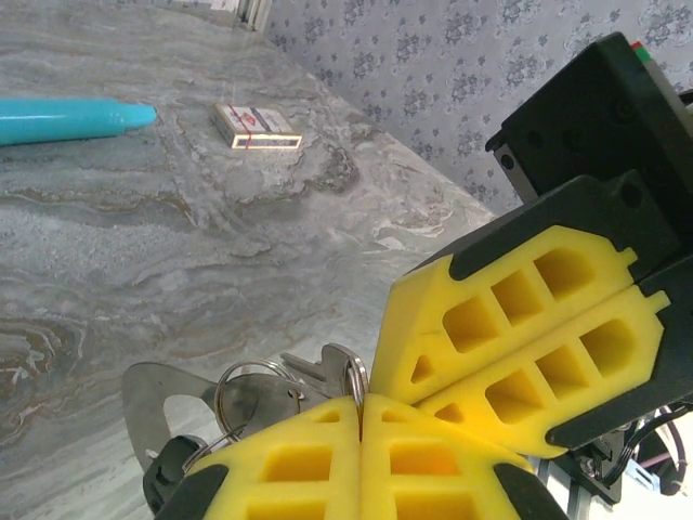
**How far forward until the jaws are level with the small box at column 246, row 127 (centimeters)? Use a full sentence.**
The small box at column 246, row 127 lies ahead of the gripper tips, along the gripper axis, by 41.0 cm.

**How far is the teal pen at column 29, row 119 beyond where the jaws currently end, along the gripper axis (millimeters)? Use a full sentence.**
Projected onto the approach axis, the distance from the fingertips to the teal pen at column 29, row 119 comes to 268 mm.

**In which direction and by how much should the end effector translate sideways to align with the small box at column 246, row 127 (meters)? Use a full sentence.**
In the left-right direction, the small box at column 246, row 127 is displaced from the claw by 0.121 m to the left.

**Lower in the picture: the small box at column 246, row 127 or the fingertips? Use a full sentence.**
The fingertips are lower in the picture.

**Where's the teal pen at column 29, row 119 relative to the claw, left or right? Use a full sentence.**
In this image, the teal pen at column 29, row 119 sits on the gripper's left.

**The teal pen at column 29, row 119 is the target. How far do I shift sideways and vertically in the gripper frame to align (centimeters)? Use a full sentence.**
Aligning the claw with the teal pen at column 29, row 119 in the gripper's own frame takes 25.3 cm to the left and 3.0 cm up.

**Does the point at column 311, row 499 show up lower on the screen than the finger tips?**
Yes.

